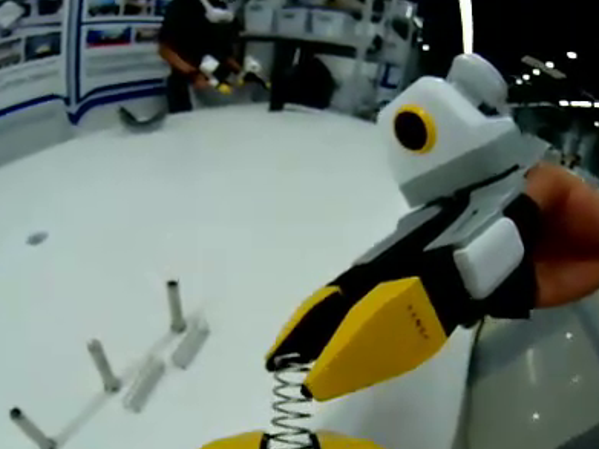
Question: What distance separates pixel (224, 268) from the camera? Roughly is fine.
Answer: Estimated at 39 centimeters.

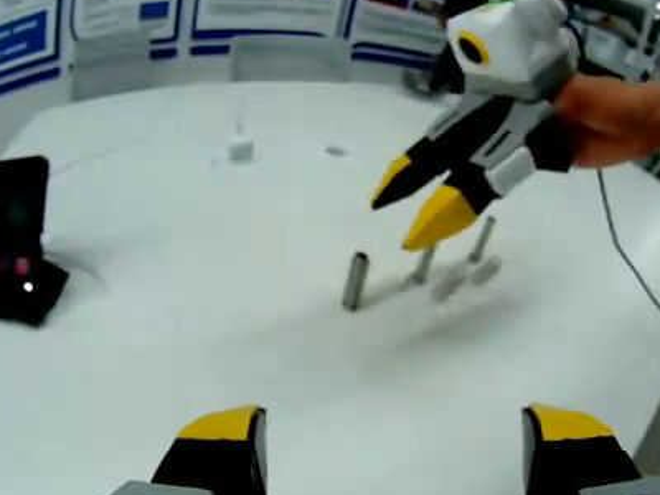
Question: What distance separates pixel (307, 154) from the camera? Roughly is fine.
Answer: Estimated at 56 centimeters.

